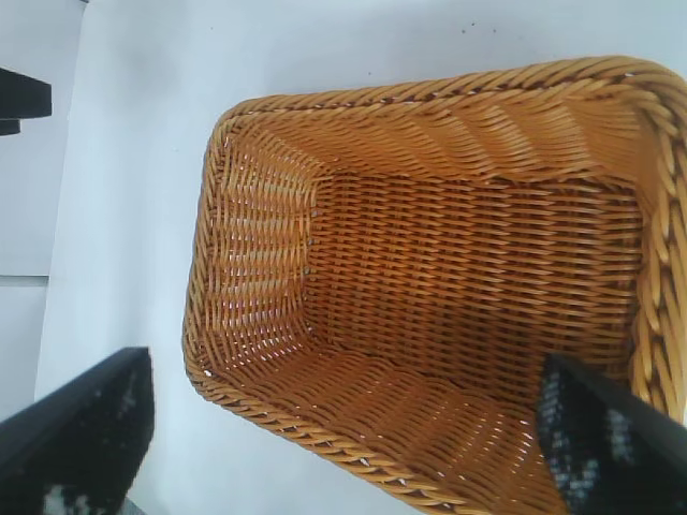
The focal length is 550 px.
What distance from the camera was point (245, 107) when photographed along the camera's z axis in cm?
33.2

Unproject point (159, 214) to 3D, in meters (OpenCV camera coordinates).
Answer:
(-0.187, -0.035, 0.529)

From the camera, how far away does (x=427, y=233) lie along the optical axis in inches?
13.17

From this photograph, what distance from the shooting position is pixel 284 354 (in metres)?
0.375

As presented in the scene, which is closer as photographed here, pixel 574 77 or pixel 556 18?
pixel 574 77

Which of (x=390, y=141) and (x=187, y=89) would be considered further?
(x=187, y=89)

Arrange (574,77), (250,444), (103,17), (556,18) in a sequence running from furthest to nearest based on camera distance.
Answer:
(103,17), (250,444), (556,18), (574,77)

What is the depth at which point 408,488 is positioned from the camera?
24.4 cm

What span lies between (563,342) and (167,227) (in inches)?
14.69

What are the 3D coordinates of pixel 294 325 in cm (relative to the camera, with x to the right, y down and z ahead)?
(-4.2, 5.4, 39.3)

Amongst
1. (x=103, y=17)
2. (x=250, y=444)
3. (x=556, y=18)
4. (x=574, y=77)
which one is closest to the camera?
(x=574, y=77)

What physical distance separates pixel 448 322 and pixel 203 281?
0.152m

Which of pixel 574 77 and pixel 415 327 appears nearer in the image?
pixel 574 77

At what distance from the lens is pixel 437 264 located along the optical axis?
330 millimetres

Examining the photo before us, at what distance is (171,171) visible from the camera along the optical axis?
1.712ft

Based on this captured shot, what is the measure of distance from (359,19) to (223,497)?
38.1 centimetres

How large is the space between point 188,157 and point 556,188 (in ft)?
1.118

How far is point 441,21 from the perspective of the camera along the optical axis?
345mm

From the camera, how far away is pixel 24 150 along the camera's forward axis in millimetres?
630

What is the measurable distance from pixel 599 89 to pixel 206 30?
1.286 feet

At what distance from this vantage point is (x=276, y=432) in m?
0.299

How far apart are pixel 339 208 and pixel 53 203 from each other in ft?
1.477

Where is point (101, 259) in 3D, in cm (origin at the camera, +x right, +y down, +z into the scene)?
(-27.2, 0.9, 59.4)
